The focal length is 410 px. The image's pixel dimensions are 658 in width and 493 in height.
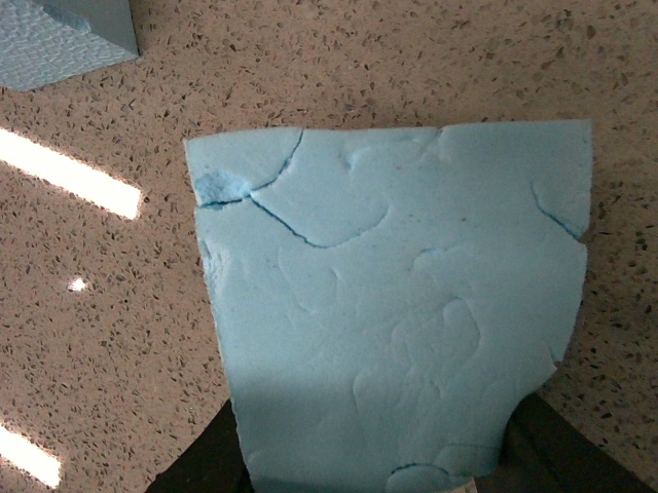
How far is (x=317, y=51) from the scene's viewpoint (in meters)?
0.136

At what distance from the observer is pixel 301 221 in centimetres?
6.3

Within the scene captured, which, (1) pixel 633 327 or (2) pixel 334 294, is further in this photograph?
(1) pixel 633 327

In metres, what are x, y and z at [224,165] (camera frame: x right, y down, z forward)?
(-0.016, -0.013, 0.063)

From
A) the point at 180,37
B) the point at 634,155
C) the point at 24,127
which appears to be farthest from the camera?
the point at 24,127

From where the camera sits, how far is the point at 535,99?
0.397 ft

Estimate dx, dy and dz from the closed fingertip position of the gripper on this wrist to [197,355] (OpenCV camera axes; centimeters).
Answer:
(-5.9, 1.8, 5.7)

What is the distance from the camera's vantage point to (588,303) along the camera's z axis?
0.122m

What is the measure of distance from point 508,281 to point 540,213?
0.012 metres

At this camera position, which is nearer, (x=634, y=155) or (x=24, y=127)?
(x=634, y=155)

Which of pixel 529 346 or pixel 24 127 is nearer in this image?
pixel 529 346

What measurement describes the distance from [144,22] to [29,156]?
0.248 feet

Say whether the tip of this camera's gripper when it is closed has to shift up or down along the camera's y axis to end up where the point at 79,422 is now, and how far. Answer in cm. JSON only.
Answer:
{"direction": "down", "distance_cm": 5.2}

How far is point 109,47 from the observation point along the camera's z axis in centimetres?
14.2

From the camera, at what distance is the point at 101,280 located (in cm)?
16.6

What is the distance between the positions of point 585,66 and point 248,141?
0.108 m

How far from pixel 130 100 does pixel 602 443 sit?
7.91 inches

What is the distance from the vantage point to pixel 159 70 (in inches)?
5.95

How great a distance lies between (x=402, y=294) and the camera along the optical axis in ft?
0.207

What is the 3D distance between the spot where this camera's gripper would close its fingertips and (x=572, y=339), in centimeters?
7.1

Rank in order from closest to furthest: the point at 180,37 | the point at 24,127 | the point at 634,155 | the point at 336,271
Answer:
the point at 336,271 → the point at 634,155 → the point at 180,37 → the point at 24,127

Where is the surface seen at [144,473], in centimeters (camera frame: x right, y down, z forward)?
(-7.7, 9.3, 16.9)

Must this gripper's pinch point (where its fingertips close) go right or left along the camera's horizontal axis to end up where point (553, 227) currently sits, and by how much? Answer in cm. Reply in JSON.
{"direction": "right", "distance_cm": 2.7}

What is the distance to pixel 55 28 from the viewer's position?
12.4 centimetres

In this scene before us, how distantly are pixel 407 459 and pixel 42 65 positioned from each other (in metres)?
0.174

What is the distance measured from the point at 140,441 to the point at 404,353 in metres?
0.152

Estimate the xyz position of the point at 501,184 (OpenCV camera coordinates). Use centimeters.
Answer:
(2.6, -1.0, 6.3)
